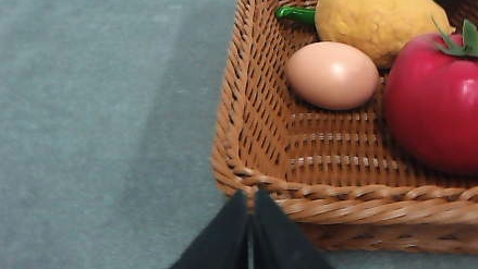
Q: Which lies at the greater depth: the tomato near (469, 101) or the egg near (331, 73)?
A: The egg.
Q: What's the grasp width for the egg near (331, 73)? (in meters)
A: 0.058 m.
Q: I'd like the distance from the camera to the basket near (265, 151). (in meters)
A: 0.268 m.
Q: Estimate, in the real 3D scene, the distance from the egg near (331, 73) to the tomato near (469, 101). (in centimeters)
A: 9.1 cm.
